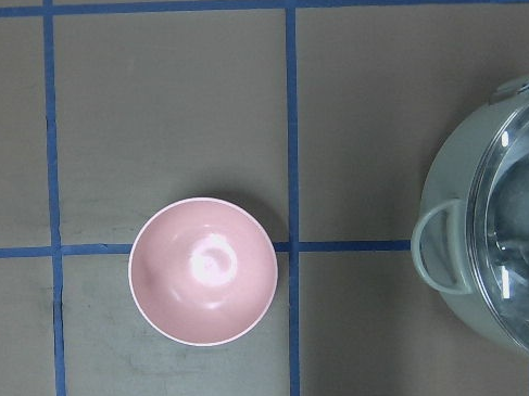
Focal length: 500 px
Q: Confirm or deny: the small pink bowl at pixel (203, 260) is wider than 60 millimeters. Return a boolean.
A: True
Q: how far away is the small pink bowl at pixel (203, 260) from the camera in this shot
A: Approx. 500 millimeters.
